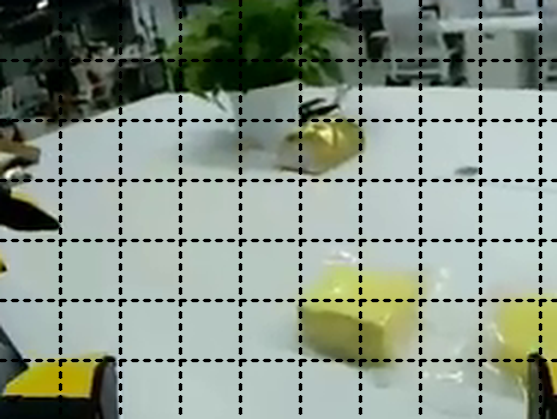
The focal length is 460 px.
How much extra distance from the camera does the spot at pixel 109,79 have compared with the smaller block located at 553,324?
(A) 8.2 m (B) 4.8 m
(B) 4.8 m
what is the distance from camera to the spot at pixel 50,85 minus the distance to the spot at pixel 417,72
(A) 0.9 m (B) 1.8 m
(B) 1.8 m
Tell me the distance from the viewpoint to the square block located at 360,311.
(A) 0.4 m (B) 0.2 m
(A) 0.4 m
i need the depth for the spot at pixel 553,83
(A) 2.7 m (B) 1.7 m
(A) 2.7 m
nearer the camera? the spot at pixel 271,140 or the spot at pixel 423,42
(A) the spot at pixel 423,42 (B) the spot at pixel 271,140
(B) the spot at pixel 271,140
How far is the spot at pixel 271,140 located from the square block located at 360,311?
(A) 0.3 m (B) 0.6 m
(B) 0.6 m
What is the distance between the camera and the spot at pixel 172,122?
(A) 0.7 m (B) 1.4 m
(B) 1.4 m
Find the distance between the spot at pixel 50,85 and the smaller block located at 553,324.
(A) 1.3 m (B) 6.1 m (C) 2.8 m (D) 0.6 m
(B) 6.1 m
